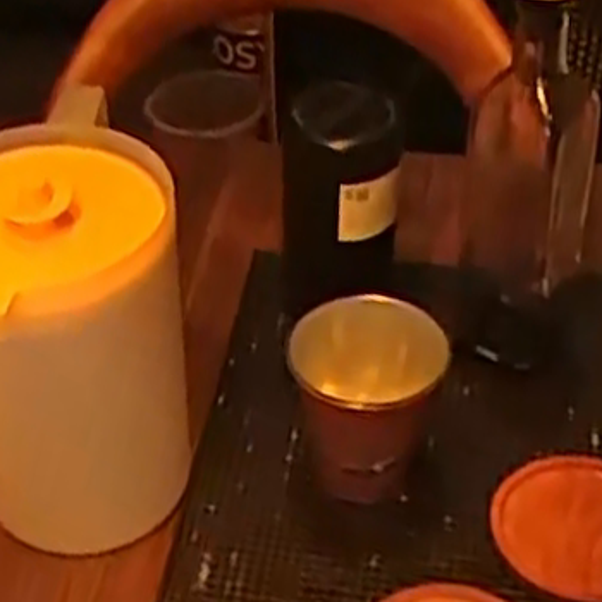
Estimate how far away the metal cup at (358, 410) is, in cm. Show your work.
Edge pixels: (368, 293), (368, 503)
Physical span ≈ 12.4 cm
Span in the image = 503 - 293 = 210 px
Focal length ≈ 1160 px
Depth = focal length · physical span / span in the image = 1160 · 12.4 / 210 = 68.5 cm
